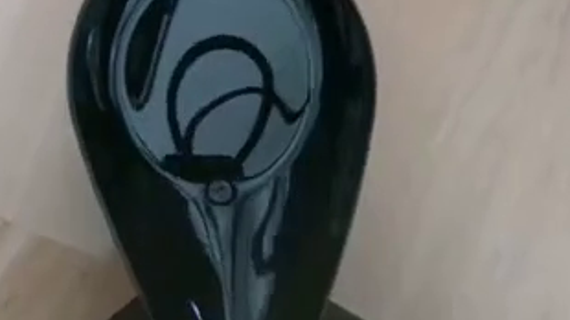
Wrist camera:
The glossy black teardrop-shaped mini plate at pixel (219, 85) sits 3.0 inches from the camera.
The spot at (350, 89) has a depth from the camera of 3.2 inches.
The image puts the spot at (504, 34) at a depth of 4.9 inches.
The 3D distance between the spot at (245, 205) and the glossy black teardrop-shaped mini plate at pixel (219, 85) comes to 0.6 inches.
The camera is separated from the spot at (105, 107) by 2.9 inches.
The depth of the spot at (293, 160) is 3.1 inches.
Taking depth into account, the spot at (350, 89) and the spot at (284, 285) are 1.0 inches apart.
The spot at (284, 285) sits 3.0 inches from the camera.
